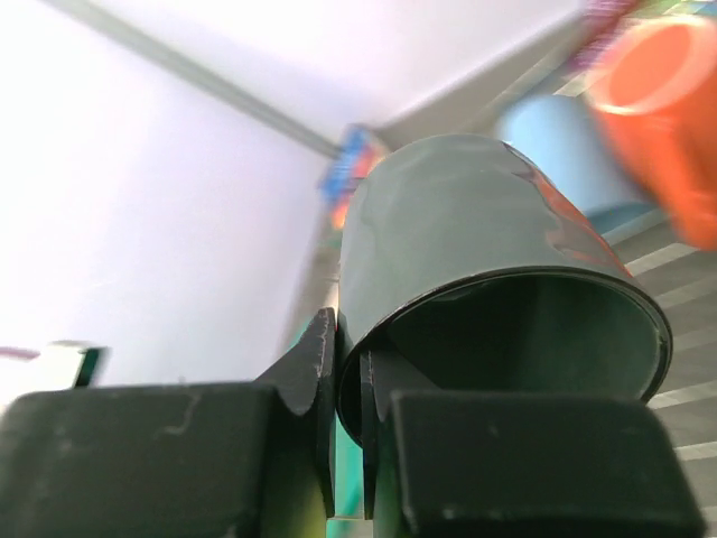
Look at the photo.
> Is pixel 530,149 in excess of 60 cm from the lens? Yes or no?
no
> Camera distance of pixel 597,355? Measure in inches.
5.5 in
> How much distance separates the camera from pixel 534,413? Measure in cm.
3.3 cm
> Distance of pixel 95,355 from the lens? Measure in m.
0.342 m
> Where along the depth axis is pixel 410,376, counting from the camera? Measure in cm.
8.7 cm
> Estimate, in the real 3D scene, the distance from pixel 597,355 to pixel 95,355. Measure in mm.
352 mm
